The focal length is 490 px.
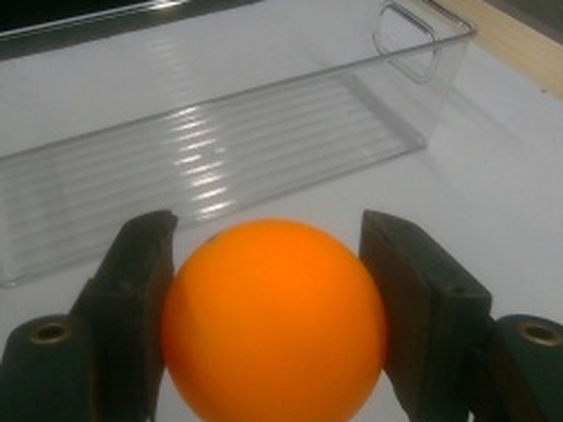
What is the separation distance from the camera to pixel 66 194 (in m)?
0.20

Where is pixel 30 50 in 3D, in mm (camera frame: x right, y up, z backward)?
(-129, 83, -237)

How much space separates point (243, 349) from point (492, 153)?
277 millimetres

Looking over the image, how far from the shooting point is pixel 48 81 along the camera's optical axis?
25.3cm

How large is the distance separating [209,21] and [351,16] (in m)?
0.10

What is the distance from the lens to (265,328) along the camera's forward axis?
6.3cm

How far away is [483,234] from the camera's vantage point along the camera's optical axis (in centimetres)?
26.1

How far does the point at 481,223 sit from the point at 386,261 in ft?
0.66

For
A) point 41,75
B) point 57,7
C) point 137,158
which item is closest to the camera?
point 137,158

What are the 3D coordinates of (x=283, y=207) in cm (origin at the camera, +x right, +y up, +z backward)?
(0.0, 0.2, -26.3)

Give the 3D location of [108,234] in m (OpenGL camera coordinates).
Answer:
(-0.087, -0.012, -0.236)

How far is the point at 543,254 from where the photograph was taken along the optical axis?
0.26 m

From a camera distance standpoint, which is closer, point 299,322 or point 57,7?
point 299,322

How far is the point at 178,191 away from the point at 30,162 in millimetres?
74

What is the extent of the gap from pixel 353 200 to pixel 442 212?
0.153 feet

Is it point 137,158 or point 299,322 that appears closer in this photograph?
point 299,322

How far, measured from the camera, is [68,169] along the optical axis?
0.625 ft

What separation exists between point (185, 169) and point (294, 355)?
0.17 m

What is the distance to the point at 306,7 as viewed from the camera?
0.30m

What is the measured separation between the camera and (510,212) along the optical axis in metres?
0.27

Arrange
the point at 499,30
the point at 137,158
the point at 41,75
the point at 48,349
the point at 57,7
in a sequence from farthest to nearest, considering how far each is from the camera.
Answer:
the point at 57,7
the point at 499,30
the point at 41,75
the point at 137,158
the point at 48,349

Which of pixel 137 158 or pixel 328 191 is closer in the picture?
pixel 137 158

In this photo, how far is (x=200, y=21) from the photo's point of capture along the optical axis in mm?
276
